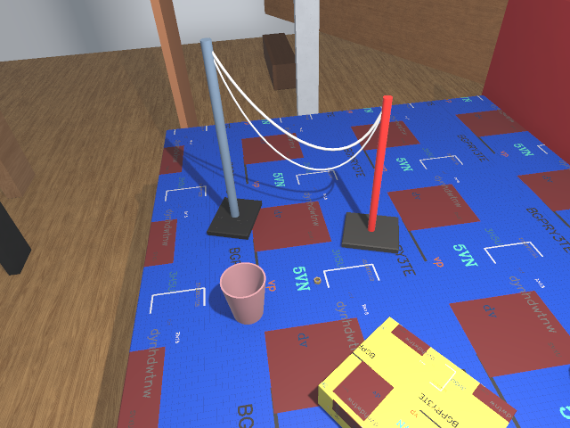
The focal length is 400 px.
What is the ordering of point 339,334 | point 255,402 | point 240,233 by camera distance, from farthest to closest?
point 240,233, point 339,334, point 255,402

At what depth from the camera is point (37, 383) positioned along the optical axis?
1487 millimetres

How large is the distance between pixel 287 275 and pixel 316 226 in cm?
15.7

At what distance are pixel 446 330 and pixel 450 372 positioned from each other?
0.13 m

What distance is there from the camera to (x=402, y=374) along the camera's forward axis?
0.59 meters

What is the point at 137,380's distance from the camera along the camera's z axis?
661 mm

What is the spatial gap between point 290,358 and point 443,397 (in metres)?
0.24

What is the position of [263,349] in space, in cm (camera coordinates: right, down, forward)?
(-3.8, 23.4, 69.2)

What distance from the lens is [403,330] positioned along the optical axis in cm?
64.2

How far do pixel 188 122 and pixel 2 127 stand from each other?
1146mm

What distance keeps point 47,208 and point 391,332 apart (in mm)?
2252

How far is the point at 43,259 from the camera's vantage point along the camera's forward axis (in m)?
1.98

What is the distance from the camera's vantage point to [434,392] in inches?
22.24

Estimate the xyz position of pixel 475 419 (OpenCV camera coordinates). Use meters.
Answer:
(0.253, 0.274, 0.535)

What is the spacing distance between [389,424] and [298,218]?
502 mm

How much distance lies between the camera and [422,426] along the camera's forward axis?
1.745ft

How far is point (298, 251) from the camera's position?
865 mm

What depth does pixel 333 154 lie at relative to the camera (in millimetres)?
1149

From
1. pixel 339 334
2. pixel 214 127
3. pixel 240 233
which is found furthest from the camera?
pixel 214 127

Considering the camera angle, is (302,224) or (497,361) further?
(302,224)

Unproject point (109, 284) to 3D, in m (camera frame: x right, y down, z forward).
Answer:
(-0.798, 0.323, 1.833)

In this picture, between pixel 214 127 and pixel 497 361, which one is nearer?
pixel 497 361

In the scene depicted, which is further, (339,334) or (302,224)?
(302,224)
